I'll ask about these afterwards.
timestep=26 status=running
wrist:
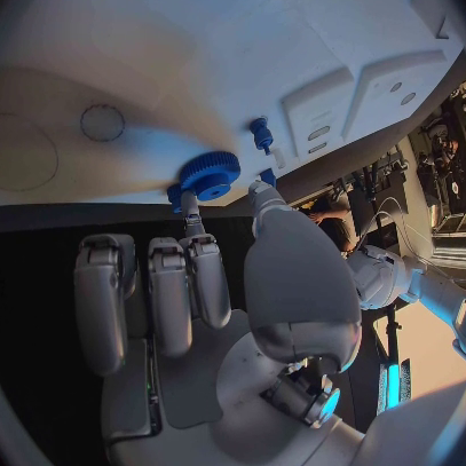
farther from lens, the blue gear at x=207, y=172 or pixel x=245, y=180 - pixel x=245, y=180
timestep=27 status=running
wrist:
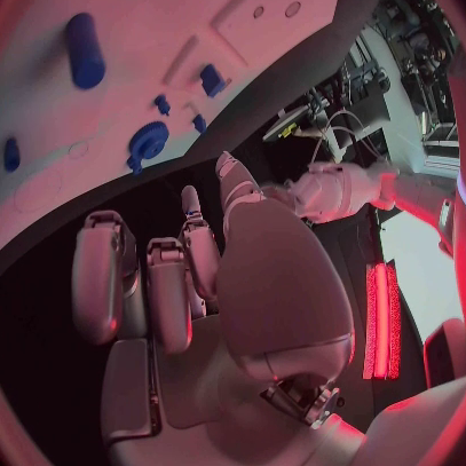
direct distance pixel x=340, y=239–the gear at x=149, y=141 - 2.652 metres
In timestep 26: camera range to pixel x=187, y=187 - 0.139 metres
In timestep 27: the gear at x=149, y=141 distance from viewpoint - 0.173 metres
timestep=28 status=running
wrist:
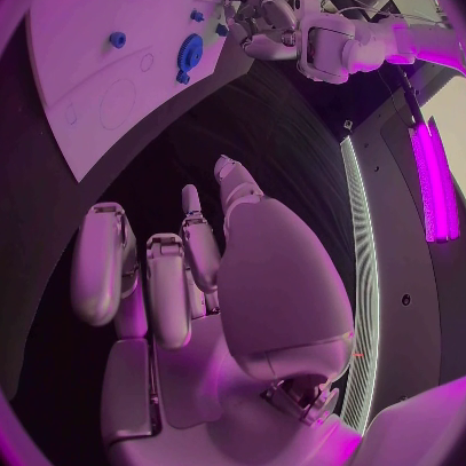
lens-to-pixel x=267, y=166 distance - 0.941 metres
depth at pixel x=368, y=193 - 1.382 metres
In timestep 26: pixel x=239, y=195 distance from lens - 0.280 metres
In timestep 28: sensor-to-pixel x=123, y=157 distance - 0.226 metres
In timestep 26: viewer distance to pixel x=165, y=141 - 0.088 metres
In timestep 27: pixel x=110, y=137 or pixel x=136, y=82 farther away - pixel x=110, y=137
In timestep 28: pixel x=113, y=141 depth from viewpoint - 0.177 metres
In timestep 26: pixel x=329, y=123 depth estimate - 0.111 metres
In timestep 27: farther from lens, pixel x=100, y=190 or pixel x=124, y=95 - pixel x=100, y=190
